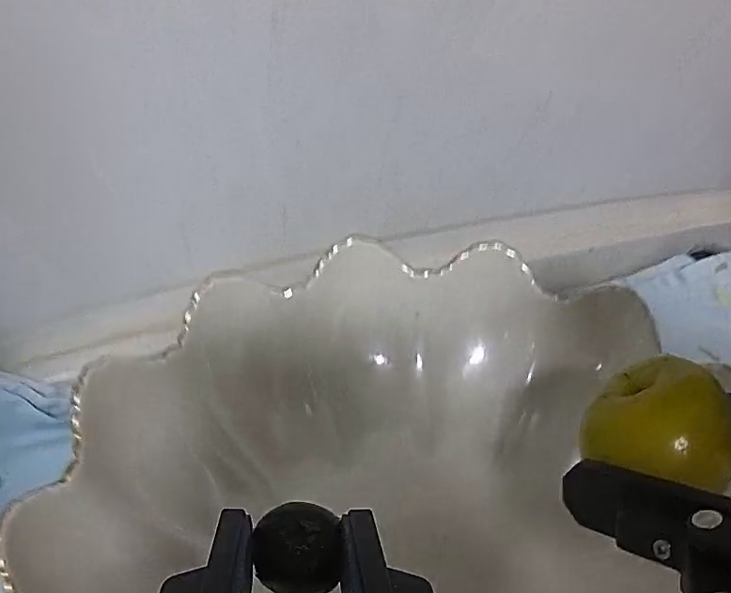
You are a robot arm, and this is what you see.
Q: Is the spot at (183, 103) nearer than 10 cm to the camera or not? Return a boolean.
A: False
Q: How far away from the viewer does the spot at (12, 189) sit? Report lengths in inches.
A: Approx. 6.9 in.
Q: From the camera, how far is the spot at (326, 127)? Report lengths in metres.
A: Approx. 0.219 m.
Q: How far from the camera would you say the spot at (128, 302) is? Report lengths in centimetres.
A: Approx. 22.8 cm.
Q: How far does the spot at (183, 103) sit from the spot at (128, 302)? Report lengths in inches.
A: Approx. 3.5 in.
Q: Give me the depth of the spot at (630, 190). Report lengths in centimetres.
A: Approx. 32.8 cm.
